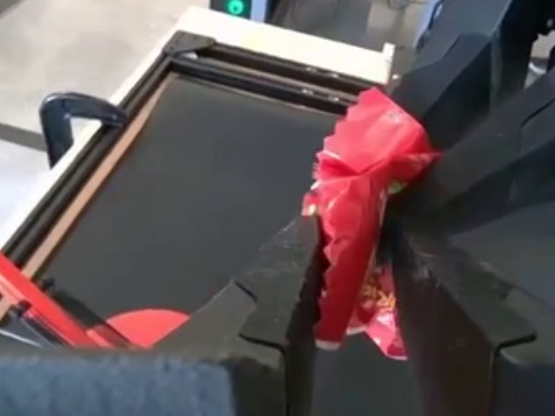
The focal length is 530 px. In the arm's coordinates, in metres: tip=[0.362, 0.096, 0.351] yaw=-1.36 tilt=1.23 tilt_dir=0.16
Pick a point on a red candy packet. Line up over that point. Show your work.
Red candy packet: at (378, 152)
Where the gripper would land: (362, 243)
Error right in the picture ~ 0.001 m
Error up in the picture ~ 0.011 m
Picture right, in the arm's axes = (cos(yaw), sin(yaw)) = (cos(-1.36), sin(-1.36)) = (0.209, -0.978)
Picture up, in the arm's axes = (-sin(yaw), cos(yaw)) = (0.978, 0.209)
Move = error right * picture right + error up * picture up = 0.001 * (0.209, -0.978) + 0.011 * (0.978, 0.209) = (0.011, 0.001) m
Goal = tip + move = (0.362, 0.096) + (0.011, 0.001) = (0.373, 0.097) m
Distance to move = sqrt(0.011**2 + 0.001**2) = 0.011 m
Lined up before the move (within 0.02 m)? 0.011 < 0.02, so yes
